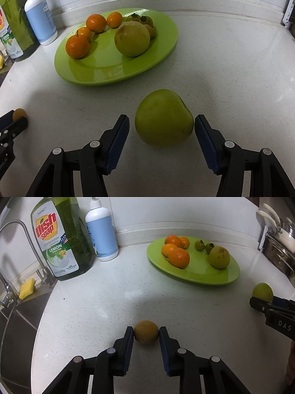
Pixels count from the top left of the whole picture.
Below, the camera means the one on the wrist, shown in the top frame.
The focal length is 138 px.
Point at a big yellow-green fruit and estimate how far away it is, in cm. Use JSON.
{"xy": [132, 38], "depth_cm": 16.3}
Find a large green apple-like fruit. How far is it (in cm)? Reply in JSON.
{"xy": [164, 118], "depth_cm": 9.2}
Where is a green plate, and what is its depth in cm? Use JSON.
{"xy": [106, 71], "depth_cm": 16.9}
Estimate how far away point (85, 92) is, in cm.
16.1
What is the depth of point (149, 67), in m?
0.162
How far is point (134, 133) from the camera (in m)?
0.129
